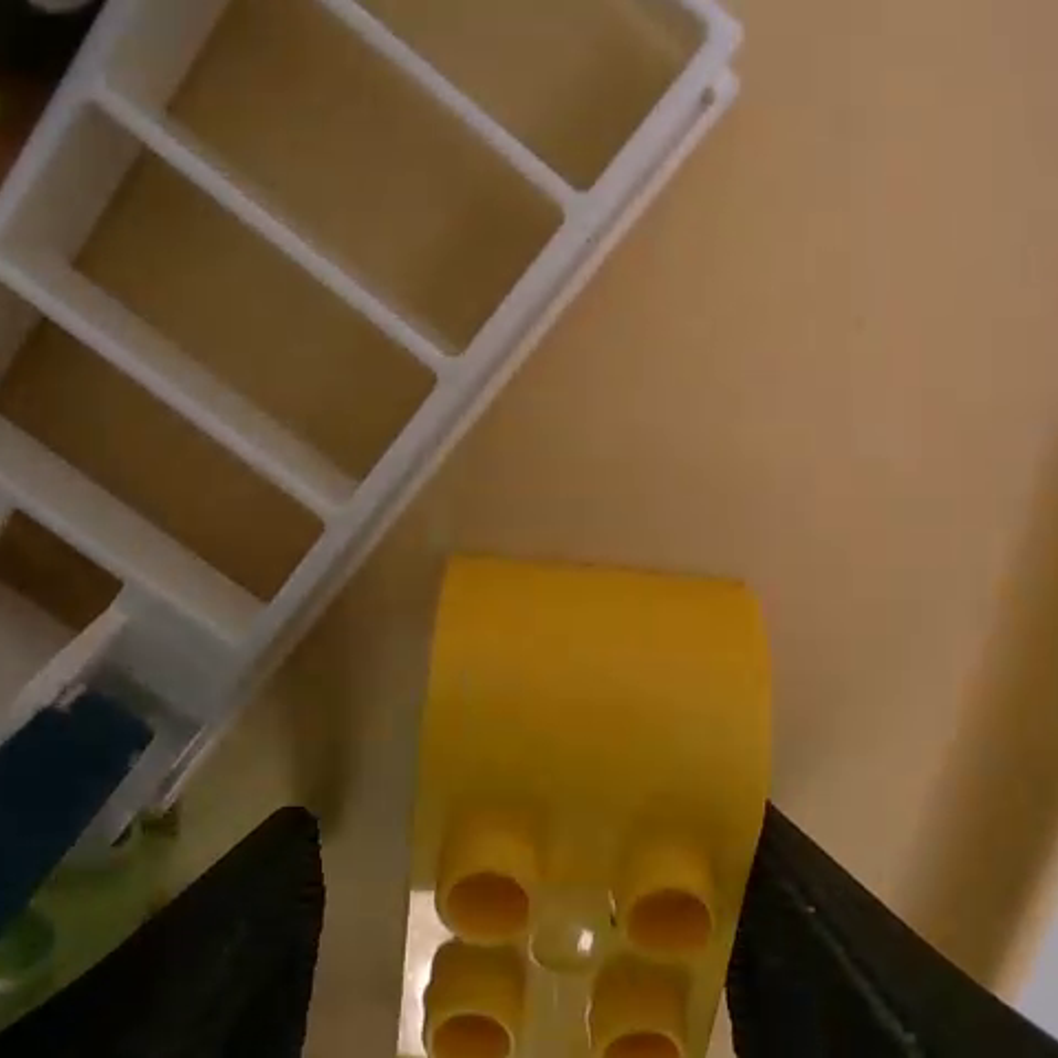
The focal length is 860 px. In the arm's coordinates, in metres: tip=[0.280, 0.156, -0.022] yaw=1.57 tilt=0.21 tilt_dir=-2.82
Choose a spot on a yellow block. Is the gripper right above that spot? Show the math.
Yellow block: pixel (602, 686)
Going straight down, the gripper lands at: (521, 849)
Offset right in the picture ≈ 0.009 m
Offset up in the picture ≈ 0.026 m
Picture right, in the arm's axes = (cos(yaw), sin(yaw)) = (cos(1.57), sin(1.57)) = (0.001, 1.000)
Picture up, in the arm's axes = (-sin(yaw), cos(yaw)) = (-1.000, 0.001)
Move = offset right × picture right + offset up × picture up = 0.009 × (0.001, 1.000) + 0.026 × (-1.000, 0.001) = (-0.026, 0.009) m
New position = tip + move = (0.280, 0.156) + (-0.026, 0.009) = (0.254, 0.165) m
Distance to move = √((-0.026)² + 0.009²) = 0.028 m
Lined up (within 0.02 m)? 0.028 ≥ 0.02, so no
